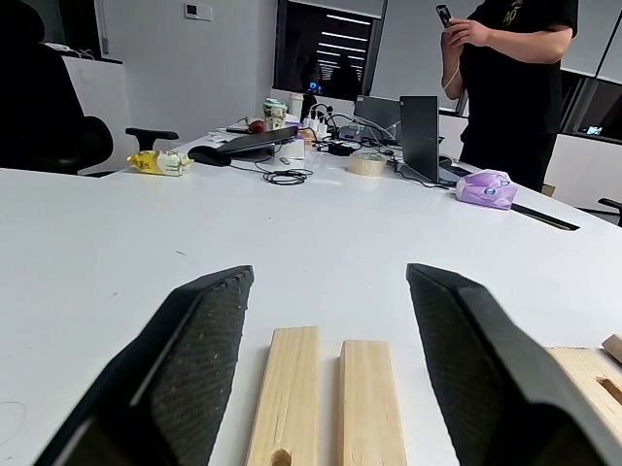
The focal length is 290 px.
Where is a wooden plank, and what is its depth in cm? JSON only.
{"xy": [284, 439], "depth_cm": 15.2}
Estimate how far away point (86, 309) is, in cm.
23.6
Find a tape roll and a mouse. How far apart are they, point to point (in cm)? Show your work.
Tape roll: pixel (363, 164), depth ≈ 83.9 cm
Mouse: pixel (208, 155), depth ≈ 70.7 cm
Offset in the image plane ≈ 39.3 cm
Depth offset = 83.9 − 70.7 = 13.2 cm
Distance = √(offset in the image plane² + depth offset²) = √(39.3² + 13.2²) = 41.5 cm
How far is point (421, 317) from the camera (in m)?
0.09
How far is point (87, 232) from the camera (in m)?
0.34
